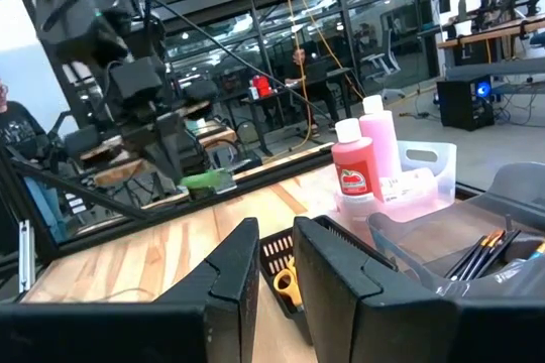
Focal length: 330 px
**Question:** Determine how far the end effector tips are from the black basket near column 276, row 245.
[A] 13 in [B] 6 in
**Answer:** A

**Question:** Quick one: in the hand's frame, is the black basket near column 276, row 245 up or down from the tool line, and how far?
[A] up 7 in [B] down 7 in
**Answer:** B

